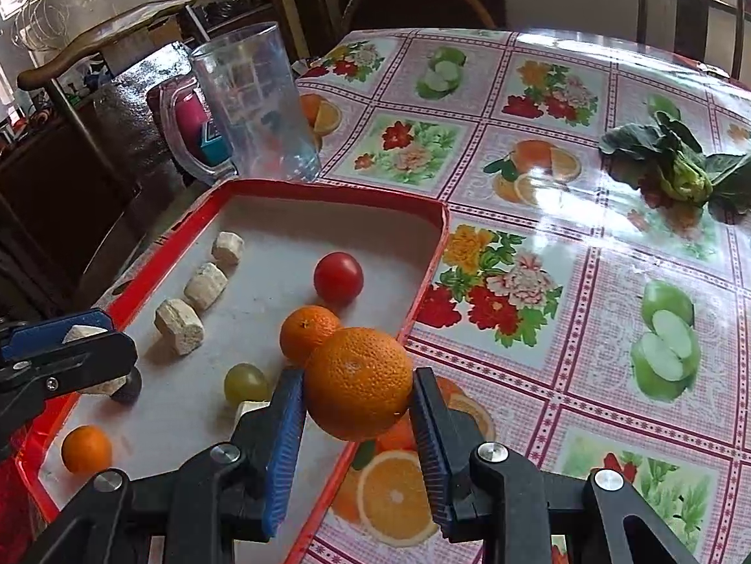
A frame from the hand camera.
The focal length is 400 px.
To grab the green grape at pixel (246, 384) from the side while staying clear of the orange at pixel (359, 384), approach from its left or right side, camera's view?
left
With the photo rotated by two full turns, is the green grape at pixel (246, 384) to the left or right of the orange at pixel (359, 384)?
left
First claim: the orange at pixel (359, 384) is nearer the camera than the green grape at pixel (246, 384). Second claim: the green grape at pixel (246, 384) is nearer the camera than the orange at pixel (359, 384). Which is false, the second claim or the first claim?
the second claim
